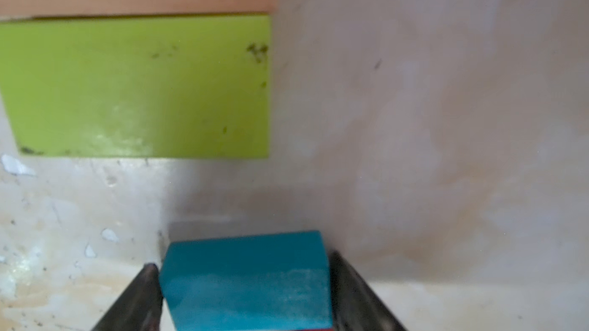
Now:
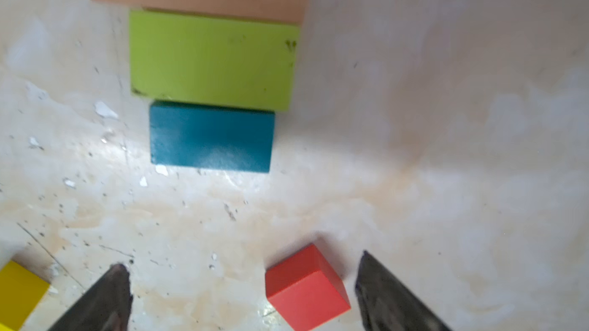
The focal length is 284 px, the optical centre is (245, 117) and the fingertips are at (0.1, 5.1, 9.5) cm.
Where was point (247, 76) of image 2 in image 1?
[190, 111]
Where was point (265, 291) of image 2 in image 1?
out of view
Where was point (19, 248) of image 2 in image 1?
out of view
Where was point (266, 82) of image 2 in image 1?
[225, 117]
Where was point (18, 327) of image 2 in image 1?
out of view
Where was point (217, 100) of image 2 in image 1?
[153, 152]
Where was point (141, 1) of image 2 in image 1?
out of view
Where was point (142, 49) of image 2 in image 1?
[13, 88]
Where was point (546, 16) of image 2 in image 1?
out of view
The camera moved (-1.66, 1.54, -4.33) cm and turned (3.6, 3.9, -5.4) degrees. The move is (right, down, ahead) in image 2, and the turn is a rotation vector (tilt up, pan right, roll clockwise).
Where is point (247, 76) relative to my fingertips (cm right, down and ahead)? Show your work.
Match in image 1: (190, 111)
Lens distortion: small
Corrected for the turn = (190, 111) rotated by (-3.6, -3.9, 5.4) degrees = (170, 123)
Parallax in x = 170 − 247 = -77 px
Pixels from centre = 170 − 245 = -75 px
Depth = (focal length × move right − pixels from centre × move ahead) ÷ parallax = (284 × (-1.66) − (-75) × (-4.33)) ÷ (-77) = (-471.44 − 324.75) ÷ (-77) = -796.19 ÷ (-77) = 10.3 cm
Right of the camera = (x − centre x) × depth ÷ focal length = (247 − 245) × 10.3 ÷ 284 = 0.1 cm
Down from the camera = (y − centre y) × depth ÷ focal length = (76 − 117) × 10.3 ÷ 284 = -1.5 cm
Offset = (right, down, depth) − fingertips = (0.1, -1.5, 10.3) − (0.1, 5.1, 9.5) = (0.0, -6.6, 0.8) cm
Between the fingers? no
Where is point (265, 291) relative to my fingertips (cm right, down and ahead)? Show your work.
Match in image 1: out of view, so can't triangulate
Depth ≈ 15.5 cm
Right of the camera ≈ 1.1 cm
Down from the camera ≈ 8.9 cm
Offset = (right, down, depth) − fingertips = (1.1, 8.9, 15.5) − (0.1, 5.1, 9.5) = (1.0, 3.8, 6.0) cm
Between the fingers? no
